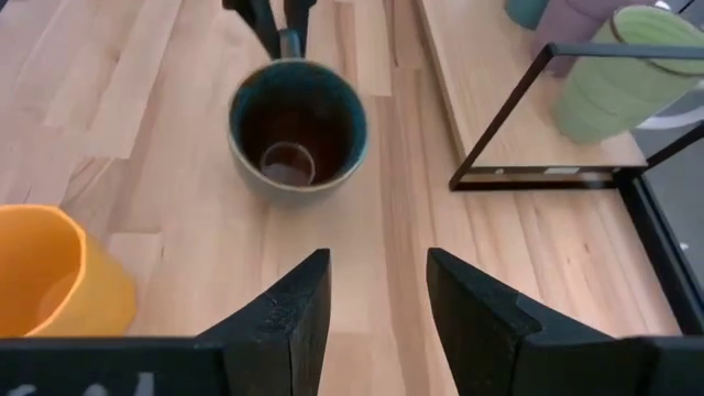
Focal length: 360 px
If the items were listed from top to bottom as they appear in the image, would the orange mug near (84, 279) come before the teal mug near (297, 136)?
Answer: no
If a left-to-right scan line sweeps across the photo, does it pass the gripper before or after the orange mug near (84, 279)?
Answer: after
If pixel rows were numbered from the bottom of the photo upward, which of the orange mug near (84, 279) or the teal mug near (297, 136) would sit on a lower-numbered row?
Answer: the orange mug
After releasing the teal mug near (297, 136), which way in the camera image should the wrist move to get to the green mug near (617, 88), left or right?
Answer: right
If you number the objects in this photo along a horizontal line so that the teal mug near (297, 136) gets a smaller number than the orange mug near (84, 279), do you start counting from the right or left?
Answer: right
